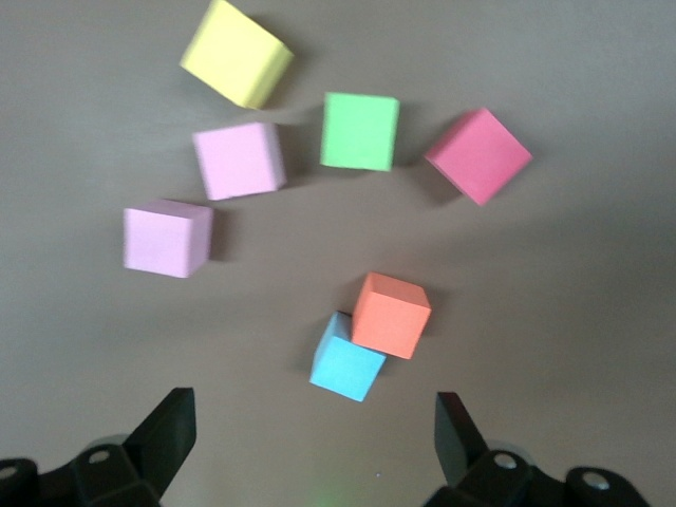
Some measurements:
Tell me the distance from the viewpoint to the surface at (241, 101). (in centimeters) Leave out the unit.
34.9
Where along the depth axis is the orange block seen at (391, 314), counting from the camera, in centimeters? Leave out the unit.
40.0
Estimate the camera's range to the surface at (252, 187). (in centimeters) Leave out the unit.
36.5
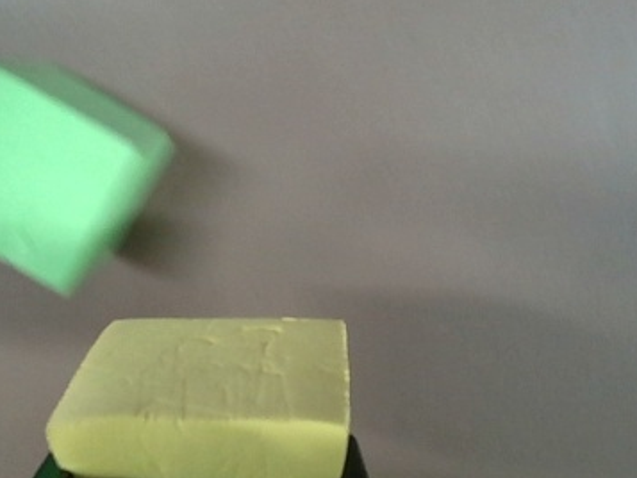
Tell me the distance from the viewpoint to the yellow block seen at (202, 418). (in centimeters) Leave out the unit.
13.7
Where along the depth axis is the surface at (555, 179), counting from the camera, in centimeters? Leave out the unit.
29.7
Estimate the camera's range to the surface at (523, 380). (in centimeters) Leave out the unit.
32.1
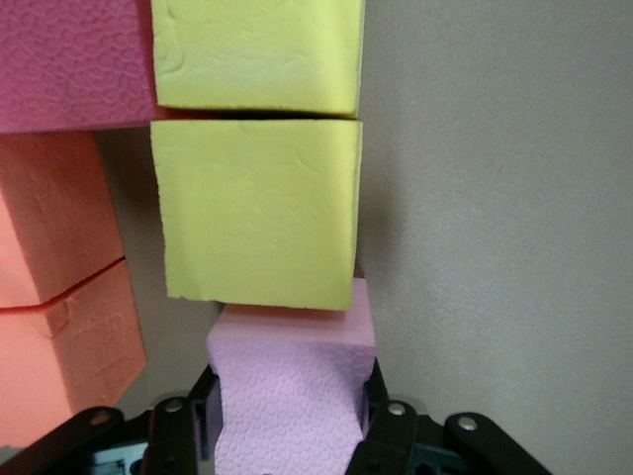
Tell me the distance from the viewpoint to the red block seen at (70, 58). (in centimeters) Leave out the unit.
10.9
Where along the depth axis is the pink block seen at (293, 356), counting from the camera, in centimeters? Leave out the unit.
13.2
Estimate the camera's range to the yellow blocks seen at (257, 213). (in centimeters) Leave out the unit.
11.9
